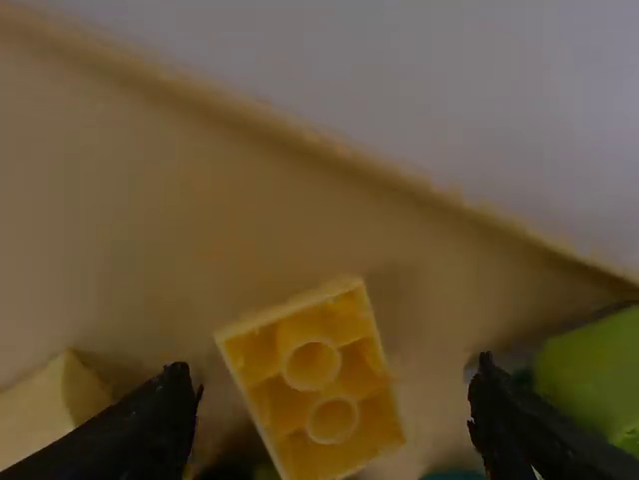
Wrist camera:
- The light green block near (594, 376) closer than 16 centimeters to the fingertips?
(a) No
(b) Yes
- b
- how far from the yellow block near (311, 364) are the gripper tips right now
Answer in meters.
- 0.009 meters
